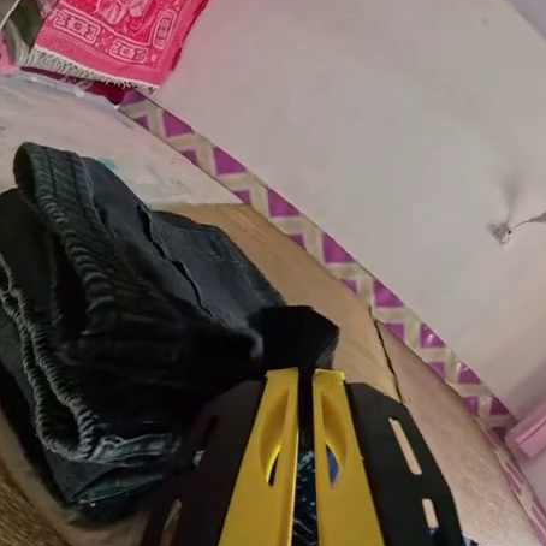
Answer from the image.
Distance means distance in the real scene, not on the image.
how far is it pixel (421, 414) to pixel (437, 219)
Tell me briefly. About 133 cm.
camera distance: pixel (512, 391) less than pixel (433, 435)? No.
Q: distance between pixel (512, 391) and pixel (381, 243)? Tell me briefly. Roughly 159 cm in a straight line.
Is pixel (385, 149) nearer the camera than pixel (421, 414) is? No.
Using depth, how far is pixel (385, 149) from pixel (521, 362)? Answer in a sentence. It's about 183 cm.
